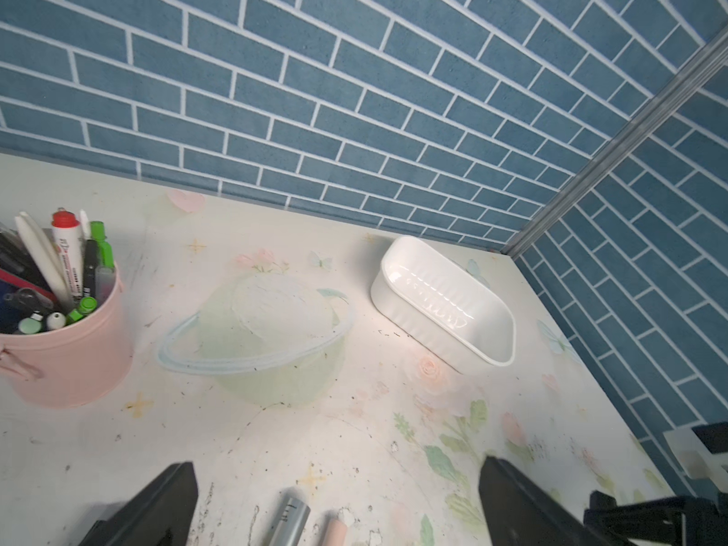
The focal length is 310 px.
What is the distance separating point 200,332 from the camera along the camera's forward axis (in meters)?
0.346

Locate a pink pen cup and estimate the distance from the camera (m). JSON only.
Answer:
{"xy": [47, 349], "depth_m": 0.189}

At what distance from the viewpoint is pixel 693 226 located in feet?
2.019

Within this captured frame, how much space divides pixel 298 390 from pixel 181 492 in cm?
29.4

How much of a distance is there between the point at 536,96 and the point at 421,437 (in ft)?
1.882

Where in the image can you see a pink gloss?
(338, 531)

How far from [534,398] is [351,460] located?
382 millimetres

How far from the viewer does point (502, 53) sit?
1.689ft

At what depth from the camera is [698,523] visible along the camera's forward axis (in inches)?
9.48

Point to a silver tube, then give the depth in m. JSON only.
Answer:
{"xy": [290, 519], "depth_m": 0.263}

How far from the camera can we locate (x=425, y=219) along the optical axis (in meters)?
0.746

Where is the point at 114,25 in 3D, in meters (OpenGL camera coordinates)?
(-0.301, 0.278, -0.360)

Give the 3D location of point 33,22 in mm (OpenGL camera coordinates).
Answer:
(-380, 271, -336)

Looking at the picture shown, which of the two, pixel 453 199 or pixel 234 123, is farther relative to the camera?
pixel 453 199

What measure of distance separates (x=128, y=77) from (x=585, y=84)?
0.734 meters

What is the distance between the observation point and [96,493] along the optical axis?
22.3cm

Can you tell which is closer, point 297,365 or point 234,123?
point 297,365

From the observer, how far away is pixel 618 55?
0.579 m

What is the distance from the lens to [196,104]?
440 millimetres

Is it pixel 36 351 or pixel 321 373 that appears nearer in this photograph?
pixel 36 351
